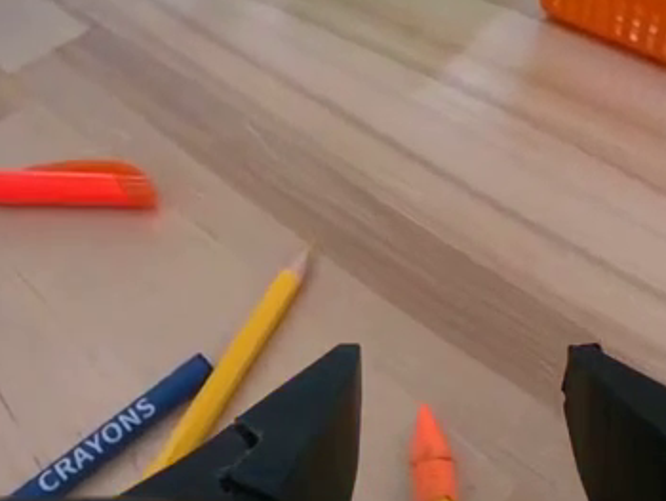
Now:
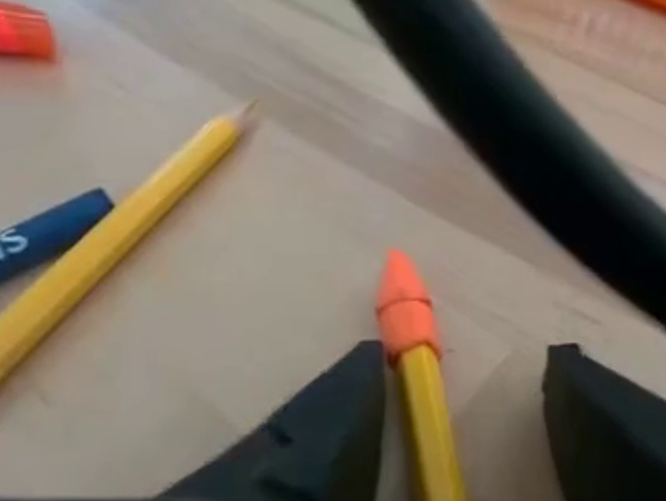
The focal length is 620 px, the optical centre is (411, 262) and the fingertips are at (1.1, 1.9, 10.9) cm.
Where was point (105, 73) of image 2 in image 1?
[195, 217]
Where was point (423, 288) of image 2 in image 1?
[446, 443]
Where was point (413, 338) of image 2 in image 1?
[436, 493]
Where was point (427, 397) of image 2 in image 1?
out of view
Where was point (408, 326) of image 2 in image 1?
[432, 483]
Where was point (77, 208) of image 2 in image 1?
[186, 373]
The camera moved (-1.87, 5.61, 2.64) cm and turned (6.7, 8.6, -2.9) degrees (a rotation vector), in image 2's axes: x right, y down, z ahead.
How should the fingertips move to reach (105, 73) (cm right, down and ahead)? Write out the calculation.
In image 1: (195, 217)
Lens distortion: small
Without the rotation = (195, 217) rotated by (-6.7, -8.6, 2.9) degrees = (86, 275)
Shift in y = 275 − 73 = 202 px
Pixels from centre = 275 − 262 = 13 px
Depth = (focal length × move down − pixels from centre × move ahead) / shift = (620 × 5.61 − 13 × 2.64) / 202 = (3478.2 − 34.32) / 202 = 3443.88 / 202 = 17.0 cm
Right of the camera = (x − centre x) × depth / focal length = (105 − 411) × 17.0 / 620 = -8.4 cm
Down from the camera = (y − centre y) × depth / focal length = (73 − 262) × 17.0 / 620 = -5.2 cm
Offset = (right, down, depth) − fingertips = (-8.4, -5.2, 17.0) − (1.1, 1.9, 10.9) = (-9.5, -7.1, 6.1) cm
Would closing now pinch that exact spot? no
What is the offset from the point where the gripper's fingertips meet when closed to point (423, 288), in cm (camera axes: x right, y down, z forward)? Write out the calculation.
In image 1: (446, 443)
Lens distortion: small
Without the rotation = (446, 443) rotated by (-6.7, -8.6, 2.9) degrees = (341, 525)
Shift in y = 525 − 288 = 237 px
Pixels from centre = 525 − 262 = 263 px
Depth = (focal length × move down − pixels from centre × move ahead) / shift = (620 × 5.61 − 263 × 2.64) / 237 = (3478.2 − 694.32) / 237 = 2783.88 / 237 = 11.7 cm
Right of the camera = (x − centre x) × depth / focal length = (423 − 411) × 11.7 / 620 = 0.2 cm
Down from the camera = (y − centre y) × depth / focal length = (288 − 262) × 11.7 / 620 = 0.5 cm
Offset = (right, down, depth) − fingertips = (0.2, 0.5, 11.7) − (1.1, 1.9, 10.9) = (-0.9, -1.4, 0.8) cm
Would closing now pinch that exact spot? maybe
